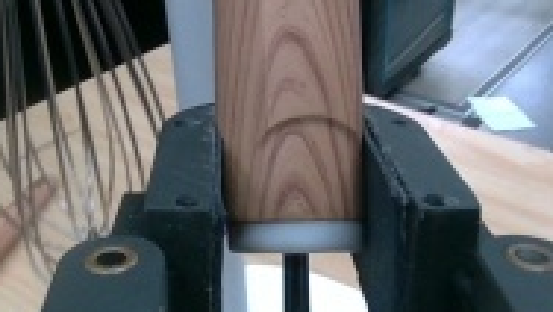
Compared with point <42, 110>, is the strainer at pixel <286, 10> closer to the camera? Yes
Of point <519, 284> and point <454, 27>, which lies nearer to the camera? Should be point <519, 284>.
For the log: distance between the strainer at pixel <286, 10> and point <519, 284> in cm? That's roughly 5.0cm.
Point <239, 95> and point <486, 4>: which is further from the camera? I'd go with point <486, 4>.
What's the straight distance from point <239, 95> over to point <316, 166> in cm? The distance is about 1.6cm.
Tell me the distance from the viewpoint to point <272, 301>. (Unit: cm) 37.4cm.
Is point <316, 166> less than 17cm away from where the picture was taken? Yes
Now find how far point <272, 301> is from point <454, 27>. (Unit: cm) That's roughly 223.7cm.
